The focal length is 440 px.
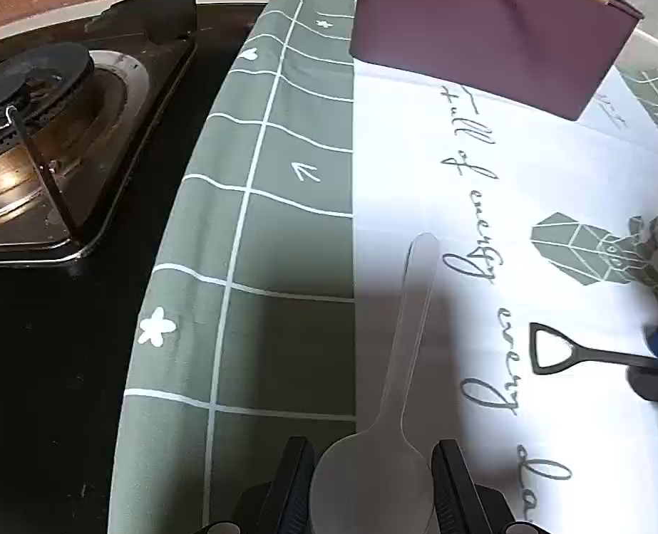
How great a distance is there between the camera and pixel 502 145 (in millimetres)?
249

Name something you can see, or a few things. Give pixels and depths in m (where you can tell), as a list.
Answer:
- purple box (490, 24): 0.241 m
- clear plastic spoon (389, 445)
- gas stove (11, 154)

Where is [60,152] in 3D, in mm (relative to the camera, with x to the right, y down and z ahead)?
(-145, -67, 200)

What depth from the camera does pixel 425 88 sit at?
0.898ft

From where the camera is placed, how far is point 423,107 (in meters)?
0.26

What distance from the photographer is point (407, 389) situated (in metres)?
0.15

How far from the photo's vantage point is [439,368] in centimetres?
15.8

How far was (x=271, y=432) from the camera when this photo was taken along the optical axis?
0.14 m

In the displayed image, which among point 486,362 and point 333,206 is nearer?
point 486,362

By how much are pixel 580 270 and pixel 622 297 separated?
2.8 cm

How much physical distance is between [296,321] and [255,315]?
0.02 metres

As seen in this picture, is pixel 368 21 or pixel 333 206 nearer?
pixel 333 206

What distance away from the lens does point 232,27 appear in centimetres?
29.6

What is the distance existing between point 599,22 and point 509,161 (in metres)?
0.13

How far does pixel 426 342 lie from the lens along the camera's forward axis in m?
0.16

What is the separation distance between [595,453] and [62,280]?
23.2cm

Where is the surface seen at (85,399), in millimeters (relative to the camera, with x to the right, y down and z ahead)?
(-88, 43, 134)

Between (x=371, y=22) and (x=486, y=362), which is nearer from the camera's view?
(x=486, y=362)
